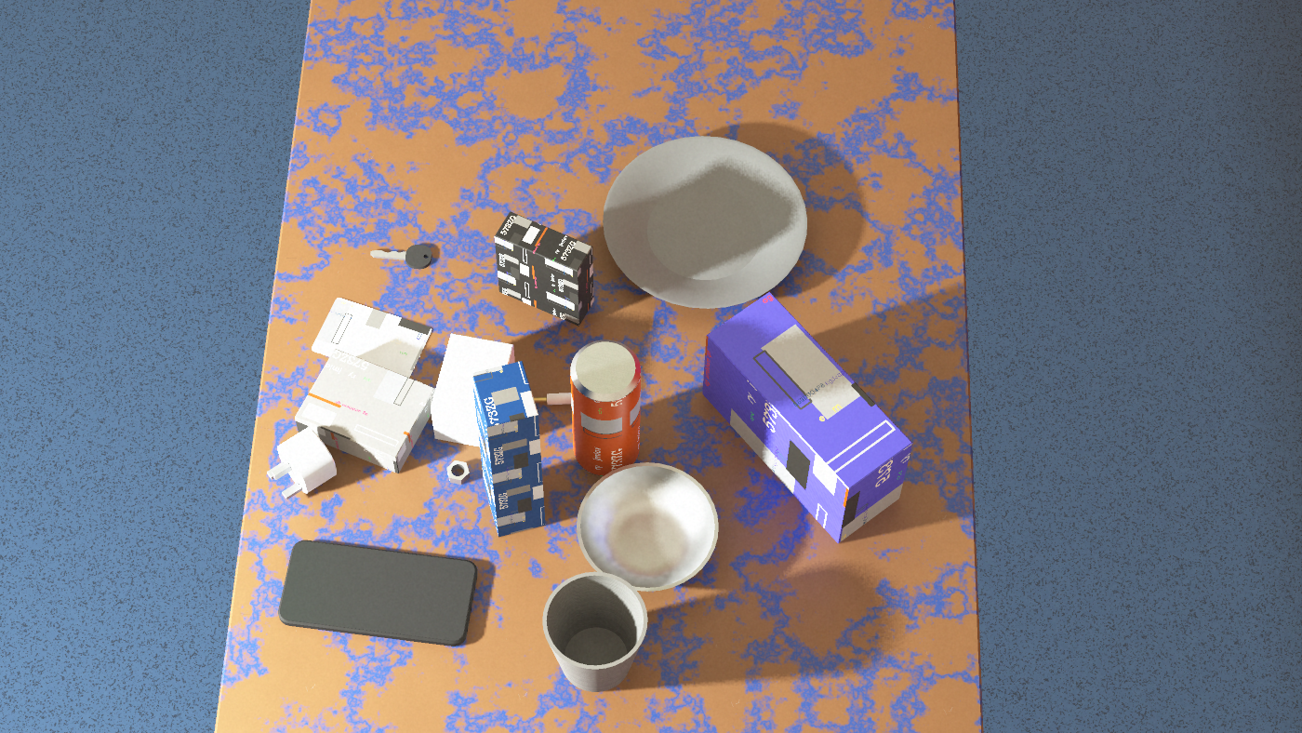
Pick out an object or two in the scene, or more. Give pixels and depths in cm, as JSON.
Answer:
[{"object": "can", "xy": [605, 406], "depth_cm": 173.7}, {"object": "charger", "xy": [304, 462], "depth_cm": 180.1}]

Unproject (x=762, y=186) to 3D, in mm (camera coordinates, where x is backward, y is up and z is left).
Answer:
(-1967, 153, -94)

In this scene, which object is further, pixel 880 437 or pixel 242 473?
pixel 242 473

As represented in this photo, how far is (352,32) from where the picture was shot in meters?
2.055

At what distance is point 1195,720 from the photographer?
2.628m

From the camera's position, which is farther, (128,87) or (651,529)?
(128,87)

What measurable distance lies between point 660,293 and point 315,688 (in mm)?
429

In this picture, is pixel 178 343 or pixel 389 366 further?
pixel 178 343

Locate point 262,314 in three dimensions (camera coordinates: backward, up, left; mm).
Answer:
(-2872, 64, 481)

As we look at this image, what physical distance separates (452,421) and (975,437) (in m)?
1.119

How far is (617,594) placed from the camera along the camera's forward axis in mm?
1733

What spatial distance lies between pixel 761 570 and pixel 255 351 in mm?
1201

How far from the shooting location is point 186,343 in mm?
2850

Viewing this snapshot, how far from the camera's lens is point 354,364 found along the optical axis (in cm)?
185.8

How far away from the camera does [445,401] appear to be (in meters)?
1.814

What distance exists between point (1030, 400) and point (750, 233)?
96.5cm

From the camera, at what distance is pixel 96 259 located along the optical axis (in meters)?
2.908

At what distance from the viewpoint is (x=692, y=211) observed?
196.2 cm
